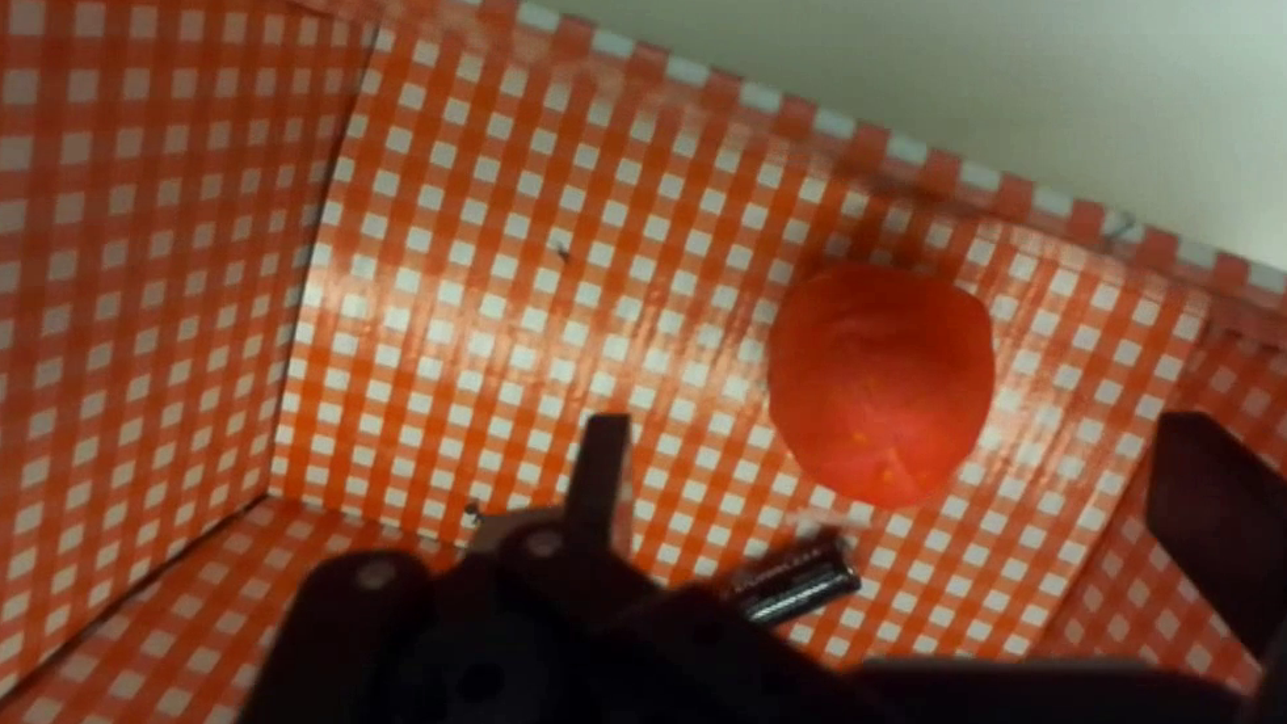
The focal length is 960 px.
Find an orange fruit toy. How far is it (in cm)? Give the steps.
Location: (879, 348)
Opposite edges: (848, 498), (903, 271)
Size in the image = √((903 - 848)² + (498 - 271)²) = 234 px
Physical size ≈ 5.0 cm
Depth = focal length · physical size / size in the image = 960 · 5.0 / 234 = 20.5 cm
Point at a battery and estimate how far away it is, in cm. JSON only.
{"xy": [803, 575], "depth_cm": 25.0}
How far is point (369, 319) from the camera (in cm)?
24.2
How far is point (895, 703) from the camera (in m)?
0.086
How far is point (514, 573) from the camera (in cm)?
10.9
